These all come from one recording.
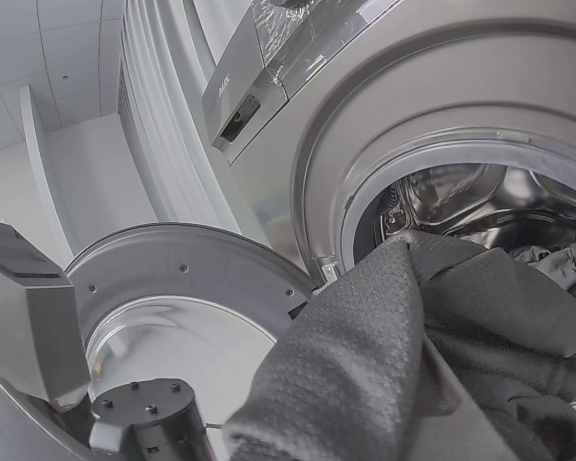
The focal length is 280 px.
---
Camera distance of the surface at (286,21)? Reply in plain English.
Depth: 19.8 centimetres.
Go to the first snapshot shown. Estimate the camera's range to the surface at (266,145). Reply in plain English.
The depth is 32.1 centimetres.
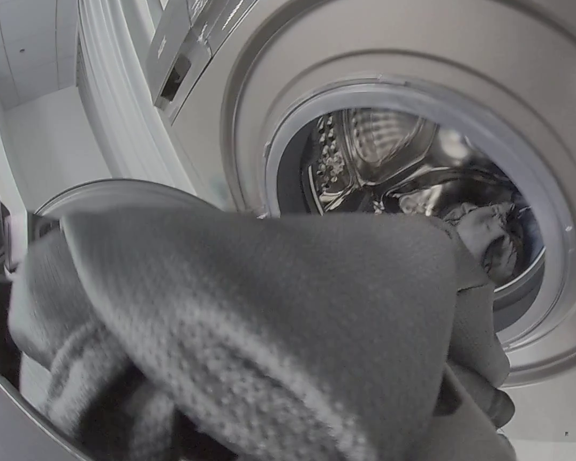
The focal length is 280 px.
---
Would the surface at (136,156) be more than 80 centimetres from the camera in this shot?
Yes.
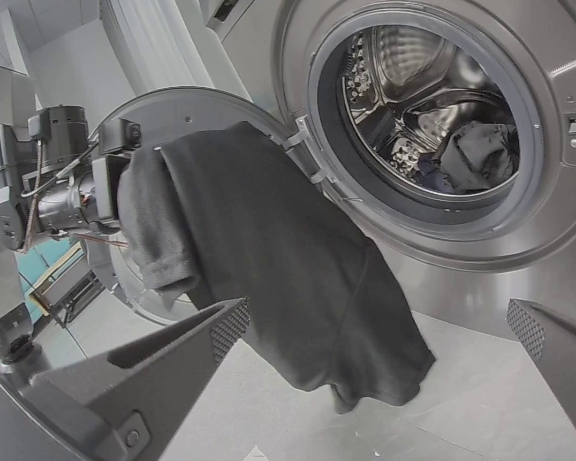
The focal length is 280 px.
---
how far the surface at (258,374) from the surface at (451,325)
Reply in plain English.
Somewhere around 53.5 centimetres.
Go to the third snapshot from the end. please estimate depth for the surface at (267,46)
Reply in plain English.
The surface at (267,46) sits about 22.9 centimetres away.
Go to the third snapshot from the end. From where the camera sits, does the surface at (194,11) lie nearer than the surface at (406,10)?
No.
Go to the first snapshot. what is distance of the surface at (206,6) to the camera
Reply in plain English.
It's roughly 107.5 centimetres from the lens.
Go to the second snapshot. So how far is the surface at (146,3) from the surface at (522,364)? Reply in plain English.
Estimated: 173.8 centimetres.
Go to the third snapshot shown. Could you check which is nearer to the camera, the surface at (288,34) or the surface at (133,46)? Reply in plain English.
Going with the surface at (288,34).
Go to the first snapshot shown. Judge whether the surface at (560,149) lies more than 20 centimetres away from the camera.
No.
